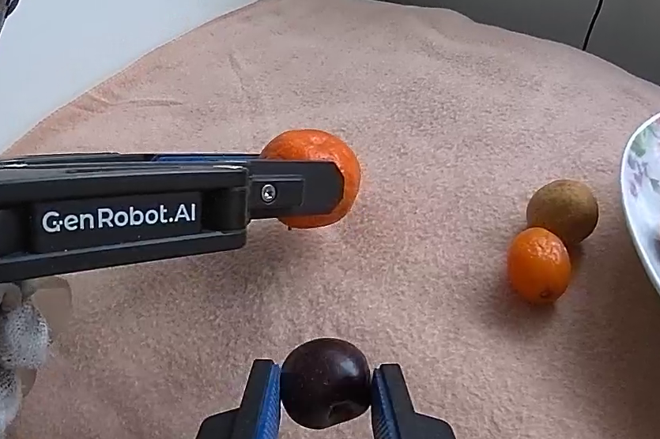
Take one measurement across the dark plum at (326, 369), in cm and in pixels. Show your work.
Real span ~ 2.3 cm
Edges: (326, 338), (326, 427)
Span in pixels = 427 - 338 = 89 px
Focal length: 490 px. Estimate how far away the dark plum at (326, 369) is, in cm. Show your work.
Distance = focal length * real span / span in pixels = 490 * 2.3 / 89 = 12.7 cm
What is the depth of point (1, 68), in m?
0.275
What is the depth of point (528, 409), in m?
0.142
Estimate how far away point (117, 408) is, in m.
0.164
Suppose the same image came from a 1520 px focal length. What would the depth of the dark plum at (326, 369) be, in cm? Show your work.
Distance = focal length * real span / span in pixels = 1520 * 2.3 / 89 = 39.3 cm
